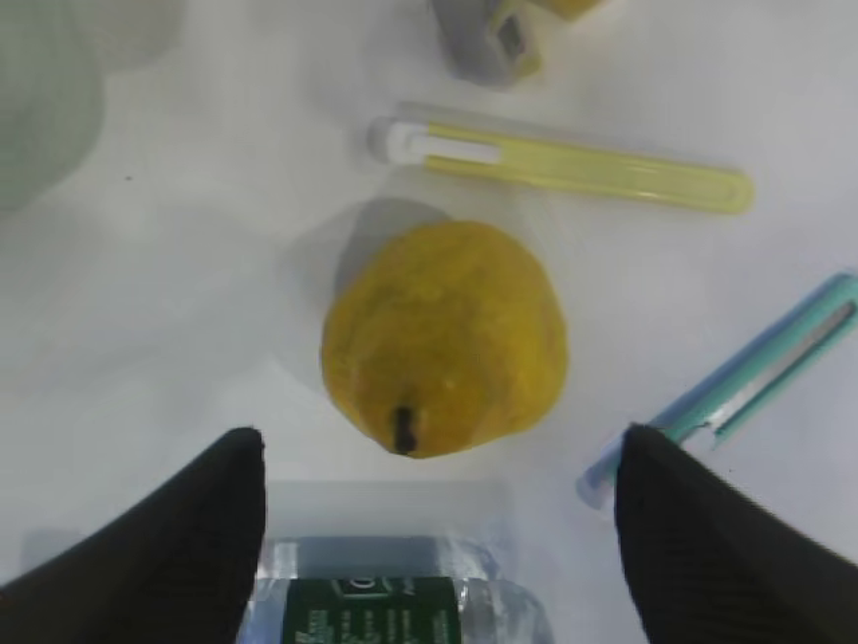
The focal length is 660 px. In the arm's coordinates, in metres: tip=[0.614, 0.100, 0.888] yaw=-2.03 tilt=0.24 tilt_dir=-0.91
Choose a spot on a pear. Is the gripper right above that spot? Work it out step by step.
Pear: at (444, 340)
Going straight down, the gripper lands at: (428, 428)
Error right in the picture ≈ 0.005 m
Error up in the picture ≈ 0.017 m
Picture right, in the arm's axes = (cos(yaw), sin(yaw)) = (cos(-2.03), sin(-2.03)) = (-0.443, -0.896)
Picture up, in the arm's axes = (-sin(yaw), cos(yaw)) = (0.896, -0.443)
Move = error right × picture right + error up × picture up = 0.005 × (-0.443, -0.896) + 0.017 × (0.896, -0.443) = (0.013, -0.012) m
Target = tip + move = (0.614, 0.100) + (0.013, -0.012) = (0.627, 0.088) m
Distance to move = √(0.013² + (-0.012)²) = 0.018 m
Lined up (within 0.02 m)? 0.018 < 0.02, so yes
